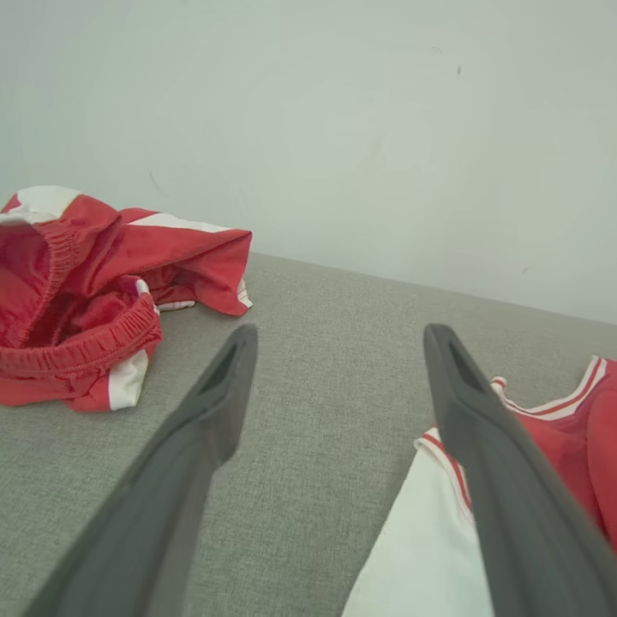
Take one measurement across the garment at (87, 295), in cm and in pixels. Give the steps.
Physical size: about 12.2 cm
Edge pixels: (63, 400), (109, 206)
Size in the image = sqrt((109 - 63)^2 + (400 - 206)^2) = 199 px
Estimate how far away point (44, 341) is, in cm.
23.8
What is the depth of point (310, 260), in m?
0.644
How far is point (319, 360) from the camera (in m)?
0.307
